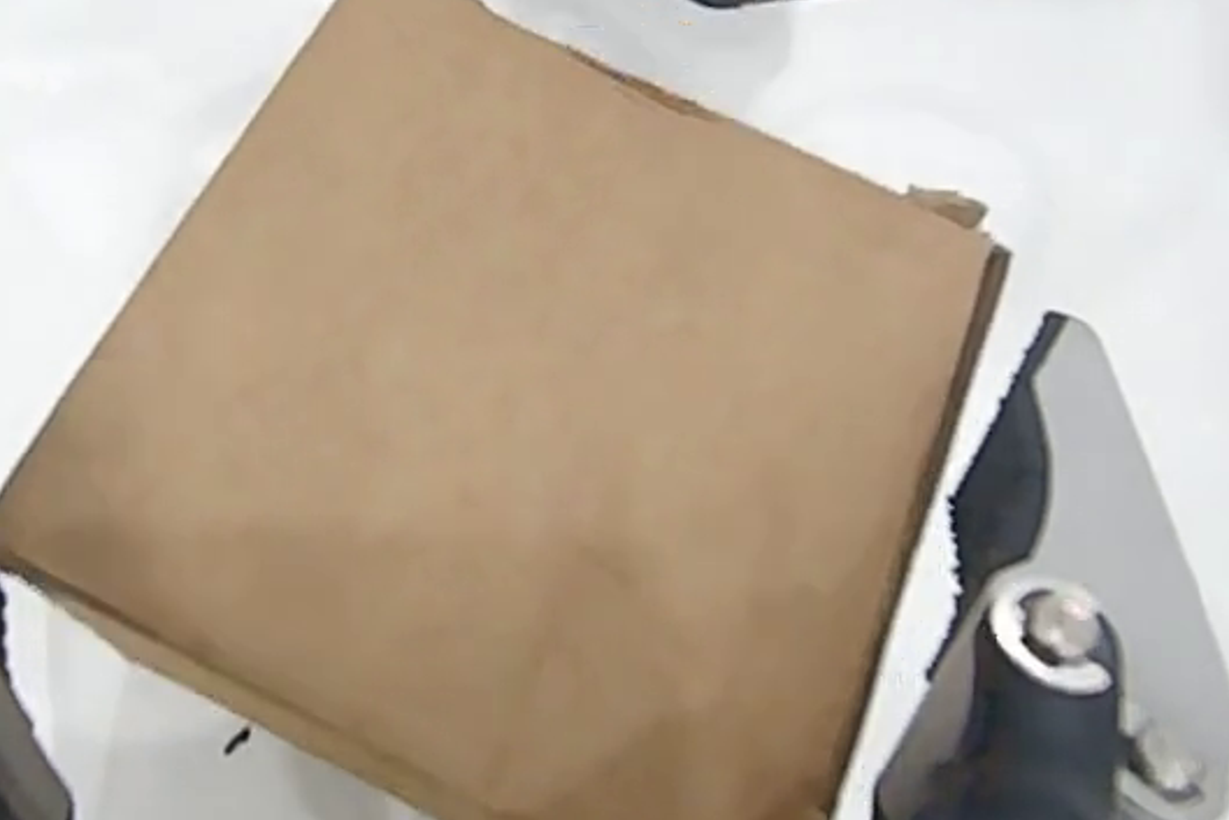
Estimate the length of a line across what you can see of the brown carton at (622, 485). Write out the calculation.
True size: about 7.8 cm
Edges: (142, 278), (898, 604)
Apparent size = sqrt((898 - 142)^2 + (604 - 278)^2) = 823 px
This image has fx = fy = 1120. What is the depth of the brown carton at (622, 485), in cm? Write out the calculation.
Depth = focal length * true size / apparent size = 1120 * 7.8 / 823 = 10.6 cm
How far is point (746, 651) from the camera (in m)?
0.102
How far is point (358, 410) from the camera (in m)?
0.102
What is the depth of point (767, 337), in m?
0.111
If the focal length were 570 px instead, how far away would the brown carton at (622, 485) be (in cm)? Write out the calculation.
Depth = focal length * true size / apparent size = 570 * 7.8 / 823 = 5.4 cm
